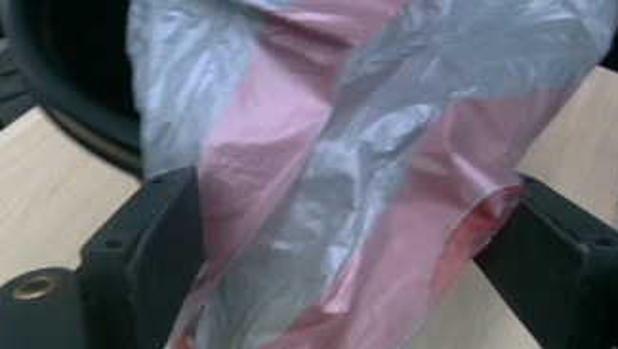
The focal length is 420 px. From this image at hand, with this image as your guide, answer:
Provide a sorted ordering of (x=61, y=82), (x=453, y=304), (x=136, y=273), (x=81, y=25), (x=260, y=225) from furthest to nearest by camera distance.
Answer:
(x=453, y=304) → (x=81, y=25) → (x=61, y=82) → (x=260, y=225) → (x=136, y=273)

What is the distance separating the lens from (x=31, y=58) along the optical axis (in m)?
0.141

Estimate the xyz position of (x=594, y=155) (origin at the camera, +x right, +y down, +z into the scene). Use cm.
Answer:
(32.1, -2.2, 47.1)

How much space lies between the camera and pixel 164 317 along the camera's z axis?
7.6 centimetres

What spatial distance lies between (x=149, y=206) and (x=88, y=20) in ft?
0.555

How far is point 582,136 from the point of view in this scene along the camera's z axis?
1.599 ft

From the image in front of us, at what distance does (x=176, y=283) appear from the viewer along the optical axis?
8.2cm

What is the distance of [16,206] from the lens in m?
0.401

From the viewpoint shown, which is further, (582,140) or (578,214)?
(582,140)

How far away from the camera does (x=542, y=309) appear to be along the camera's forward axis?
78 millimetres

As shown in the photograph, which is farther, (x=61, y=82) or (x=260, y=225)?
(x=61, y=82)

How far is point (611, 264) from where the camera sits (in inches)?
2.62

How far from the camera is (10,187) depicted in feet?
1.351

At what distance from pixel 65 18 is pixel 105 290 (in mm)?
171

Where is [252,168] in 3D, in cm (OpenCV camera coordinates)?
(-1.3, -0.1, 9.6)

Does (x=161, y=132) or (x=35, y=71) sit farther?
(x=35, y=71)

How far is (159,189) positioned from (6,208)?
415mm

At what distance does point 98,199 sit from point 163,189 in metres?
0.375

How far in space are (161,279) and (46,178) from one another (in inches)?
16.71

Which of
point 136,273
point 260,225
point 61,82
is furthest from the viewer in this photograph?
point 61,82

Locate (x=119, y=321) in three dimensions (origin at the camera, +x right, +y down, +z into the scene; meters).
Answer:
(-0.031, 0.024, 0.066)

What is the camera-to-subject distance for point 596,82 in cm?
53.9

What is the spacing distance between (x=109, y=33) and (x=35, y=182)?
0.284m
